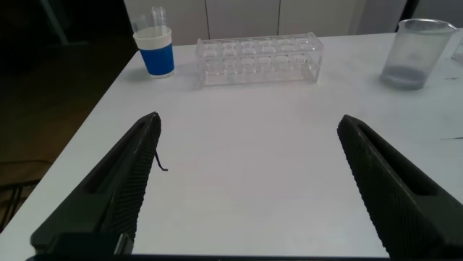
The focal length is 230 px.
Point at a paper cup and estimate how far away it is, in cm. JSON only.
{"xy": [155, 46], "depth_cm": 47.0}
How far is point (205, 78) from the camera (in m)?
0.476
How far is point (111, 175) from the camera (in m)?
0.079
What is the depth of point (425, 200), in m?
0.071
